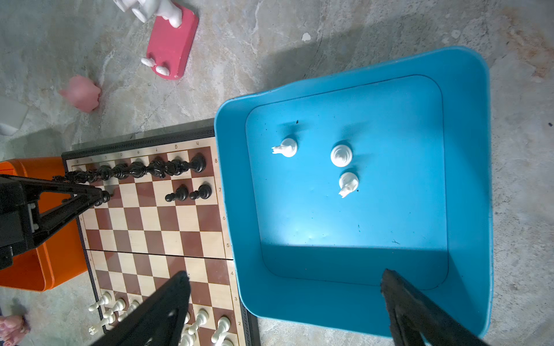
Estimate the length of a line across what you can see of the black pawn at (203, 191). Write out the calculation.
Actual size ≈ 2.2 cm
Edges: (193, 199), (210, 187)
Apparent size = √((210 − 193)² + (199 − 187)²) = 21 px
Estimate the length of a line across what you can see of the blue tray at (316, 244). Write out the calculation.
Actual size ≈ 18.3 cm
Edges: (224, 196), (490, 191)
Apparent size = √((490 − 224)² + (196 − 191)²) = 266 px
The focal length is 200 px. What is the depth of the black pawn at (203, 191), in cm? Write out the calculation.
Distance from the camera = focal length × actual size / apparent size = 200 × 2.2 / 21 = 21.0 cm
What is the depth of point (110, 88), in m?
0.269
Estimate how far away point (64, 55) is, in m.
0.286
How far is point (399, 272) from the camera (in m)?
0.187
